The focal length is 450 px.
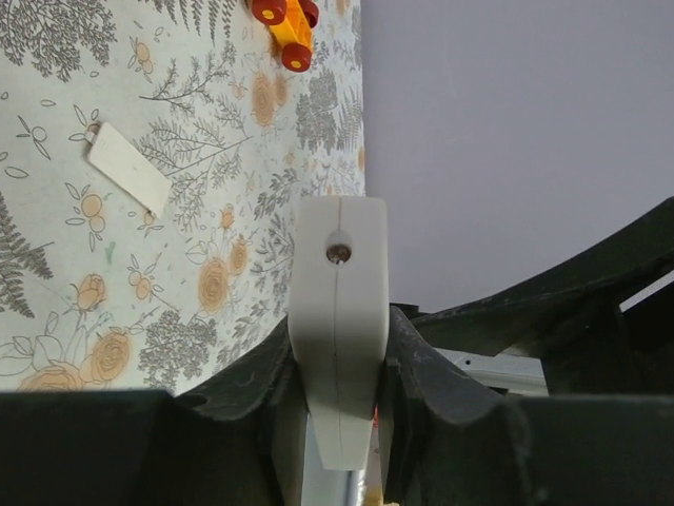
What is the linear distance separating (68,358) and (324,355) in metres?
0.185

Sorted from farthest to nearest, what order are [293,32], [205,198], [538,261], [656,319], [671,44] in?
[538,261]
[671,44]
[293,32]
[205,198]
[656,319]

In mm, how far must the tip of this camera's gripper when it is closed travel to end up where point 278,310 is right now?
326

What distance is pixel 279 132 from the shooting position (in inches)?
17.50

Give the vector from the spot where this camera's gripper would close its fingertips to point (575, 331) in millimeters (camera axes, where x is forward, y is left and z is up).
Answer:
(50, -104, -15)

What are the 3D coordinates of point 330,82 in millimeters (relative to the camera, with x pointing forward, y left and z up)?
(578, 8, 216)

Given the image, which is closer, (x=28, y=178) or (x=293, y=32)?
(x=28, y=178)

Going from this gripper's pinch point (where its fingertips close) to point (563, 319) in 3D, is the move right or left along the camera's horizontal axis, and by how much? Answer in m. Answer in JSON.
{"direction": "right", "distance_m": 0.095}

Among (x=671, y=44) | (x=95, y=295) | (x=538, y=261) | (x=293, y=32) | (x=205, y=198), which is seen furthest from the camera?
(x=538, y=261)

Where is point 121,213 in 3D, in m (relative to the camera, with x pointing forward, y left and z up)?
(0.253, 0.118, 0.022)

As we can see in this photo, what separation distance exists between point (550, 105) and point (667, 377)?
2.045ft

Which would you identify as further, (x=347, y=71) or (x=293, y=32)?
(x=347, y=71)

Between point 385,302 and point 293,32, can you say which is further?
point 293,32

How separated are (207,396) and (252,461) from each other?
0.017 metres

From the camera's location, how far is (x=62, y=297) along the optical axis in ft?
0.722

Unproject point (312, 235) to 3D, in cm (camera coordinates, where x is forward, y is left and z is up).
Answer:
(9.6, 0.5, 0.4)

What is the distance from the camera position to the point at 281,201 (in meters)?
0.458

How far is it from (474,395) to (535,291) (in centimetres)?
12.3

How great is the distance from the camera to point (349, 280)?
0.092 metres

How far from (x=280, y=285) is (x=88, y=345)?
24.5cm

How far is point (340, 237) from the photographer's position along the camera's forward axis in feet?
0.315

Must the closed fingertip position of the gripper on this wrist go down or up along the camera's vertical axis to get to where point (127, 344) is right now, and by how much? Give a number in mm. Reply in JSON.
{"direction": "down", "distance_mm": 32}

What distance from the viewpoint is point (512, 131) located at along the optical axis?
713 millimetres

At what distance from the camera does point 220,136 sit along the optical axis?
344mm

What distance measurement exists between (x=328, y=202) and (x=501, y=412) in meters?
0.069

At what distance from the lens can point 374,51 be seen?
73.1 cm

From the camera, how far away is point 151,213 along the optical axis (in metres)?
0.276
